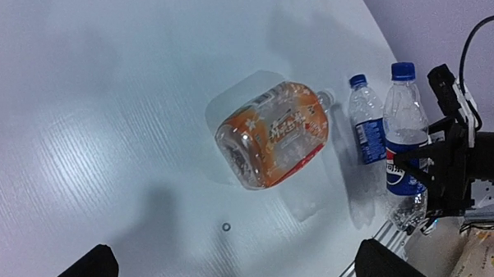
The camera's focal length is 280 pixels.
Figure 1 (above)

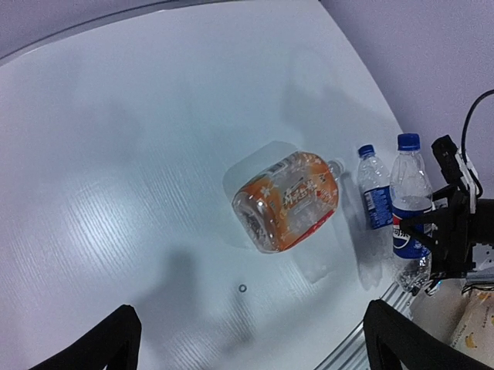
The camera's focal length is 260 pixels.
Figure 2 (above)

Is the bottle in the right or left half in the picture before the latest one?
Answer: Right.
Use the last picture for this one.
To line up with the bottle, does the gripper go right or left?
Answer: Right.
